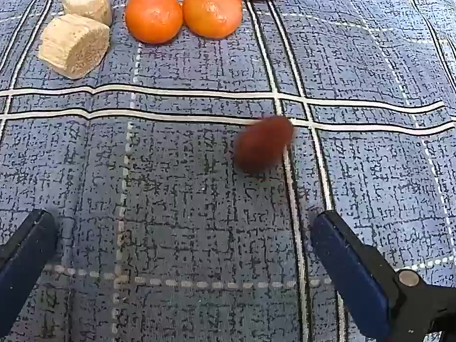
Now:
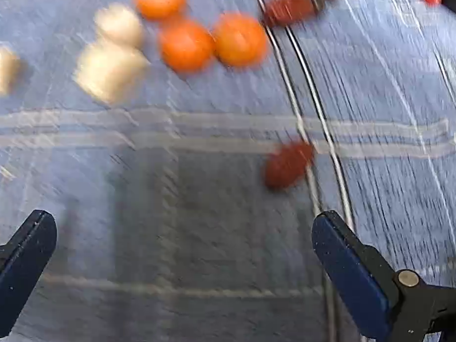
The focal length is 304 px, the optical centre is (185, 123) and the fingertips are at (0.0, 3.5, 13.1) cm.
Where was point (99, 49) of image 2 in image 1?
[65, 23]
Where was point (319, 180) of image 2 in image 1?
[295, 160]
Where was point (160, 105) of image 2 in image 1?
[125, 79]
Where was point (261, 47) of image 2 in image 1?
[237, 18]
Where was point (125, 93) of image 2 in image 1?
[89, 67]
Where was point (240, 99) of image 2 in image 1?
[211, 72]
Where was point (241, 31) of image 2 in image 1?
[215, 2]
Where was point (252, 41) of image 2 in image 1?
[226, 12]
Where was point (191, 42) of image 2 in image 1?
[160, 14]
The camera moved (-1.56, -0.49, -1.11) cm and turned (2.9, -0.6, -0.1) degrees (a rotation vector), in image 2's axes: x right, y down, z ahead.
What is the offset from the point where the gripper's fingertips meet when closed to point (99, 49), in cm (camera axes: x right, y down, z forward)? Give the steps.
Match in image 1: (65, 23)
Lens distortion: too large to triangulate
Depth by eye ≈ 15.1 cm
Right of the camera ≈ -4.5 cm
Down from the camera ≈ -3.9 cm
From the fingertips = (right, down, depth) - fingertips = (-4.5, -3.9, 15.1) - (0.0, 3.5, 13.1) = (-4.5, -7.4, 2.0) cm
Would closing now pinch that exact spot? no
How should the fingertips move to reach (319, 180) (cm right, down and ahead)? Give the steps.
Match in image 1: (295, 160)
Lens distortion: too large to triangulate
Depth by eye ≈ 13.6 cm
Right of the camera ≈ 6.5 cm
Down from the camera ≈ 2.8 cm
From the fingertips = (right, down, depth) - fingertips = (6.5, 2.8, 13.6) - (0.0, 3.5, 13.1) = (6.5, -0.7, 0.5) cm
Would closing now pinch that exact spot? no
